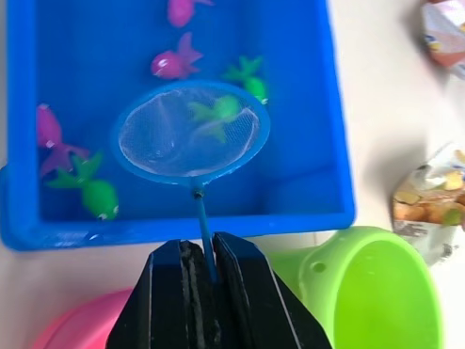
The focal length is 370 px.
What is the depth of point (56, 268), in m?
0.200
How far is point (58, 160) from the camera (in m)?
0.200
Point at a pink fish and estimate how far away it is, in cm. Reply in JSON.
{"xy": [171, 65], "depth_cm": 24.1}
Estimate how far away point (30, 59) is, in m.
0.163
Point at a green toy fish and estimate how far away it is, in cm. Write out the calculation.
Position in the image: (226, 110)
Opposite edges: (191, 102), (232, 121)
Apparent size = sqrt((232 - 191)**2 + (121 - 102)**2) = 45 px
True size ~ 2.2 cm
Distance = focal length * true size / apparent size = 370 * 2.2 / 45 = 18.1 cm
